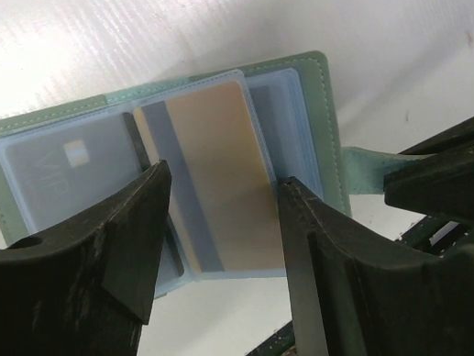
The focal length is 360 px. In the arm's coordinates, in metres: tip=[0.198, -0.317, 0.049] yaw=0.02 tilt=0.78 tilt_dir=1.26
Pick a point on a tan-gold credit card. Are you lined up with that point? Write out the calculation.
Tan-gold credit card: at (223, 209)
Spot straight below the gripper: (221, 183)
Offset right in the picture ≈ 0.001 m
Offset up in the picture ≈ -0.013 m
Picture right, in the arm's axes = (cos(yaw), sin(yaw)) = (cos(0.02), sin(0.02)) = (1.000, 0.020)
Picture up, in the arm's axes = (-sin(yaw), cos(yaw)) = (-0.020, 1.000)
Move = offset right × picture right + offset up × picture up = 0.001 × (1.000, 0.020) + (-0.013) × (-0.020, 1.000) = (0.001, -0.013) m
Goal = tip + move = (0.198, -0.317) + (0.001, -0.013) = (0.199, -0.330) m
Distance to move = √(0.001² + (-0.013)²) = 0.013 m
Lined up (within 0.02 m)? 0.013 < 0.02, so yes
